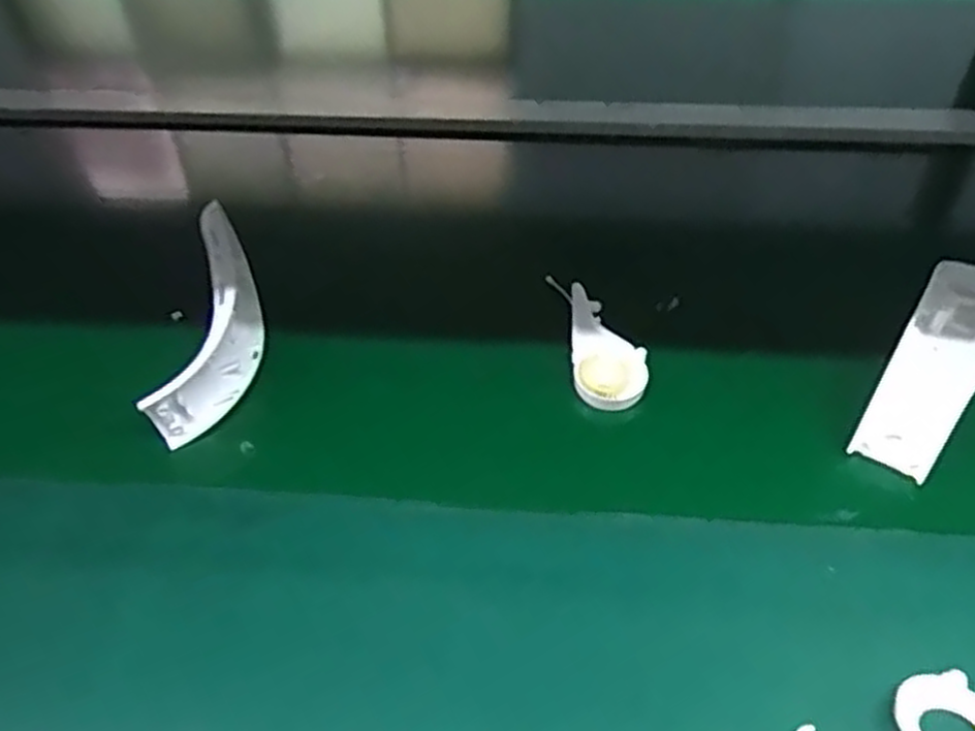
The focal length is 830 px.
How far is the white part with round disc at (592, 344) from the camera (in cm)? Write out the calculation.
Edge pixels: (577, 281), (611, 411)
Physical size ≈ 8.8 cm
Size in the image = √((611 − 577)² + (411 − 281)²) = 134 px
Distance from the camera = focal length × physical size ÷ size in the image = 830 × 8.8 ÷ 134 = 54.5 cm
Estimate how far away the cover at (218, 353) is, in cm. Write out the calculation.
Edge pixels: (241, 243), (171, 451)
Physical size ≈ 14.5 cm
Size in the image = √((241 − 171)² + (451 − 243)²) = 219 px
Distance from the camera = focal length × physical size ÷ size in the image = 830 × 14.5 ÷ 219 = 55.0 cm
